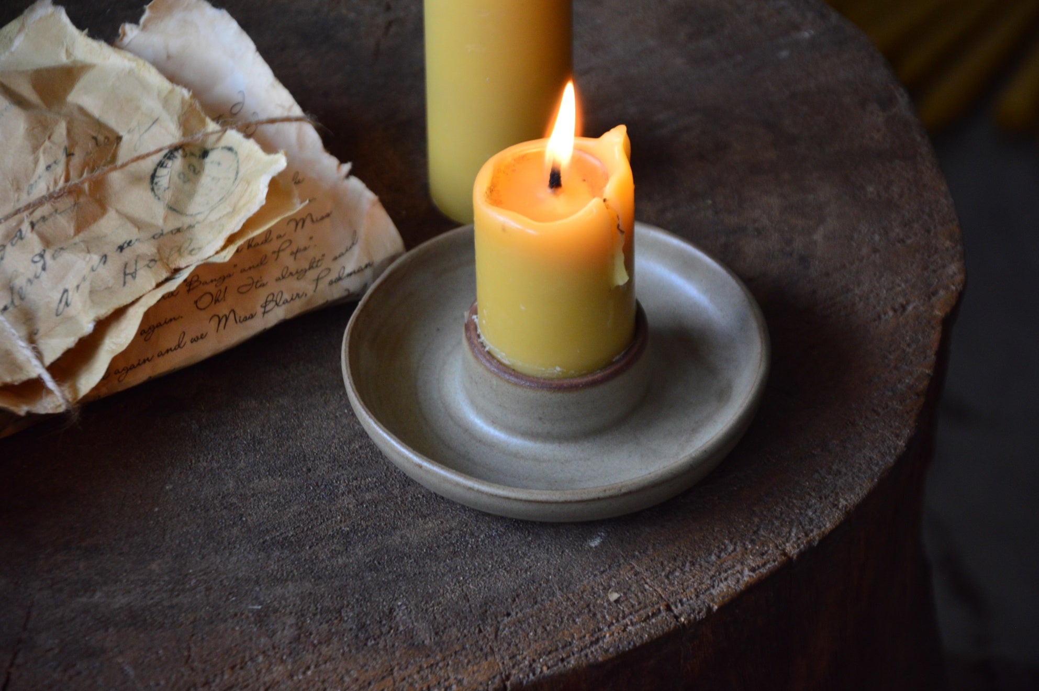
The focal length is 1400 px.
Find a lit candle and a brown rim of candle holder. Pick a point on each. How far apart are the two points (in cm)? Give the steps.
Lit candle: at (556, 251), depth ≈ 41.7 cm
Brown rim of candle holder: at (567, 381), depth ≈ 44.4 cm
Gap in the image plane ≈ 4.0 cm
Depth gap = 44.4 - 41.7 = 2.7 cm
Straight-line distance = √(gap in the image plane² + depth gap²) = √(4.0² + 2.7²) = 4.8 cm
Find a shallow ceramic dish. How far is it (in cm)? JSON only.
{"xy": [542, 467], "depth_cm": 44.5}
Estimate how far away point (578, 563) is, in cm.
42.5
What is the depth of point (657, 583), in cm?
41.9
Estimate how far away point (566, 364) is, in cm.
44.3
